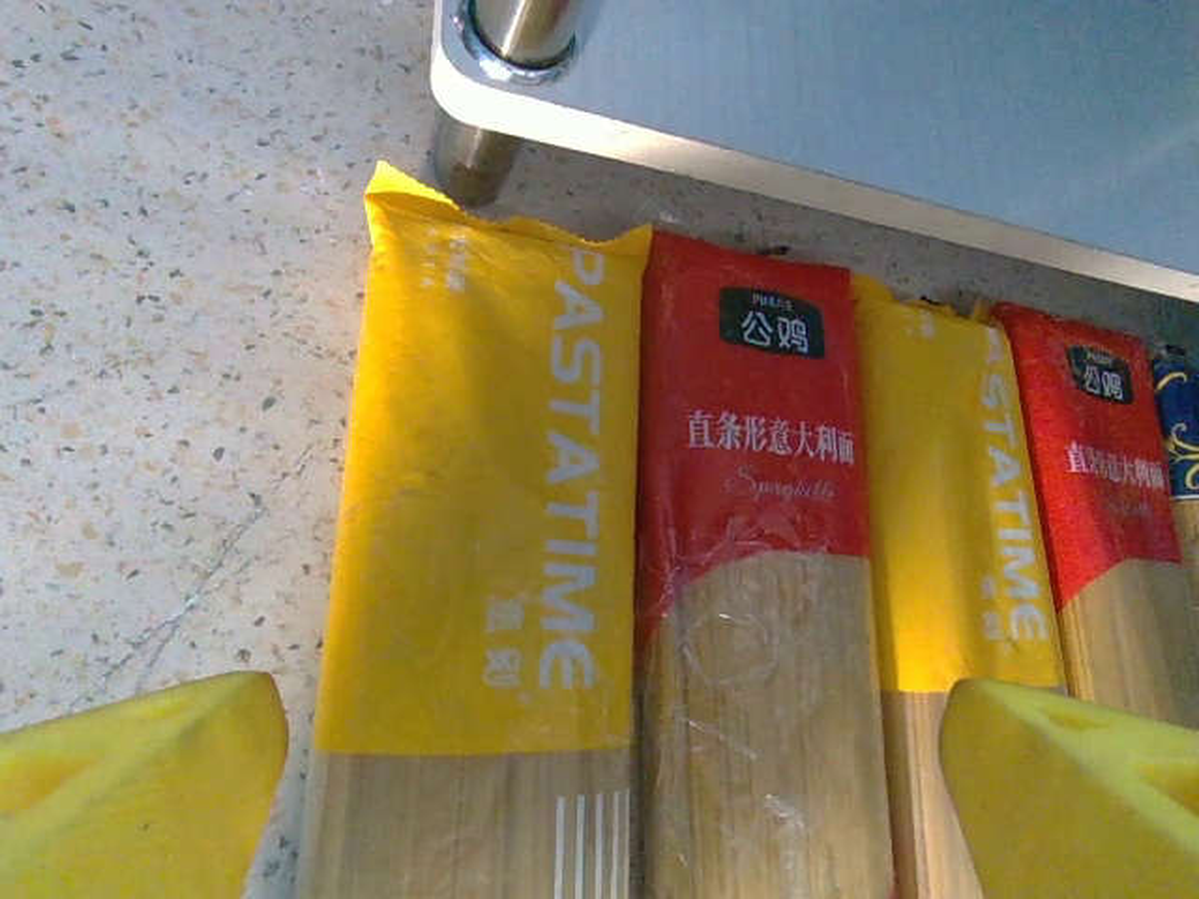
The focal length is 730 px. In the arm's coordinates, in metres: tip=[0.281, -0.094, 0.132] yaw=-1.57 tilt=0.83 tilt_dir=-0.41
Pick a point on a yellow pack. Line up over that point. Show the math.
Yellow pack: at (480, 637)
Going straight down, the gripper lands at: (453, 685)
Error right in the picture ≈ 0.006 m
Error up in the picture ≈ 0.012 m
Picture right, in the arm's axes = (cos(yaw), sin(yaw)) = (cos(-1.57), sin(-1.57)) = (0.001, -1.000)
Picture up, in the arm's axes = (-sin(yaw), cos(yaw)) = (1.000, 0.001)
Move = error right × picture right + error up × picture up = 0.006 × (0.001, -1.000) + 0.012 × (1.000, 0.001) = (0.012, -0.006) m
Goal = tip + move = (0.281, -0.094) + (0.012, -0.006) = (0.293, -0.100) m
Distance to move = √(0.012² + (-0.006)²) = 0.013 m
Already lined up (within 0.02 m)? 0.013 < 0.02, so yes
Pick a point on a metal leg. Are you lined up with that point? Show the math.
Metal leg: at (521, 32)
Going straight down, the gripper lands at: (453, 685)
Error right in the picture ≈ -0.004 m
Error up in the picture ≈ 0.152 m
Picture right, in the arm's axes = (cos(yaw), sin(yaw)) = (cos(-1.57), sin(-1.57)) = (0.001, -1.000)
Picture up, in the arm's axes = (-sin(yaw), cos(yaw)) = (1.000, 0.001)
Move = error right × picture right + error up × picture up = -0.004 × (0.001, -1.000) + 0.152 × (1.000, 0.001) = (0.152, 0.004) m
Goal = tip + move = (0.281, -0.094) + (0.152, 0.004) = (0.433, -0.090) m
Distance to move = √(0.152² + 0.004²) = 0.152 m
Lined up (within 0.02 m)? 0.152 ≥ 0.02, so no
